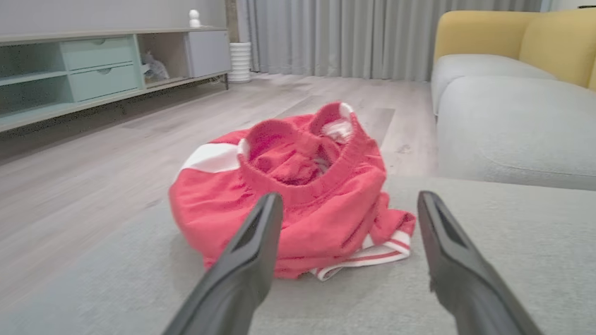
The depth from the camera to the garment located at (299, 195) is 0.27 metres.
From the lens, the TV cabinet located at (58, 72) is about 1.79 metres away.
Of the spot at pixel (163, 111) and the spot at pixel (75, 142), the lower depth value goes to the spot at pixel (75, 142).
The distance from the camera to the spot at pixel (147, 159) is 1.62 metres.
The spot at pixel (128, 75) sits 2.12 metres from the camera.
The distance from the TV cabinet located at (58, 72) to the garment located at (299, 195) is 1.95 metres.
